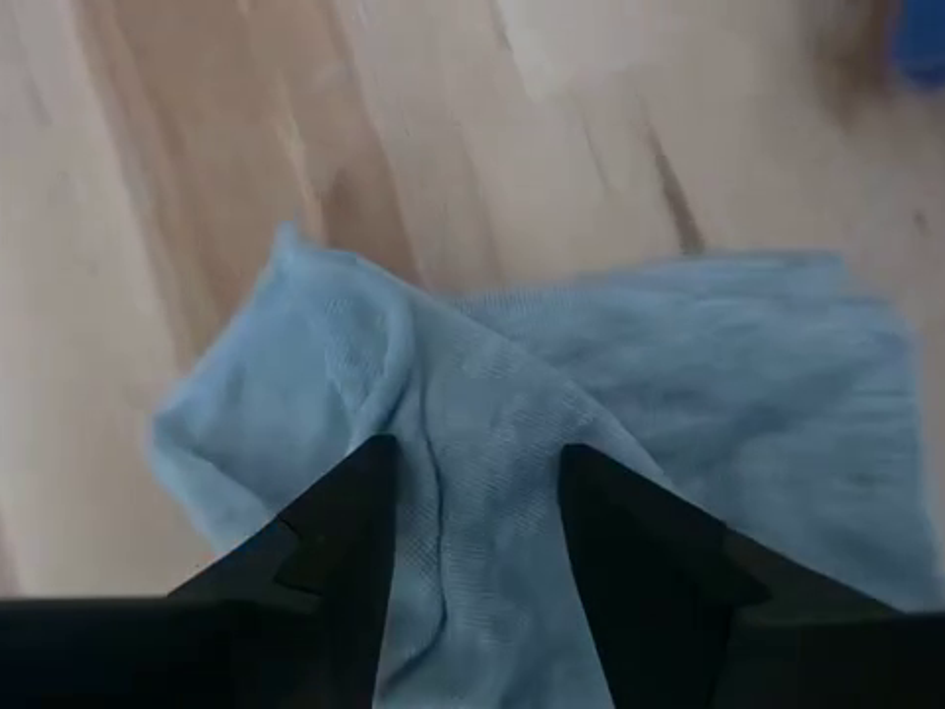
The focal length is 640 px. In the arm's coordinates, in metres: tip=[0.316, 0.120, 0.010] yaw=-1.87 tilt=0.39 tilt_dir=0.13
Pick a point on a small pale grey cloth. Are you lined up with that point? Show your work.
Small pale grey cloth: at (579, 426)
Where the gripper would land: (485, 465)
Gap right in the image ~ 0.017 m
Gap up in the image ~ 0.007 m
Image right, in the arm's axes = (cos(yaw), sin(yaw)) = (cos(-1.87), sin(-1.87)) = (-0.295, -0.956)
Image up, in the arm's axes = (-sin(yaw), cos(yaw)) = (0.956, -0.295)
Move = gap right * image right + gap up * image up = 0.017 * (-0.295, -0.956) + 0.007 * (0.956, -0.295) = (0.002, -0.018) m
Target = tip + move = (0.316, 0.120) + (0.002, -0.018) = (0.318, 0.102) m
Length of the move = sqrt(0.002**2 + (-0.018)**2) = 0.018 m
Lined up (within 0.02 m)? 0.018 < 0.02, so yes
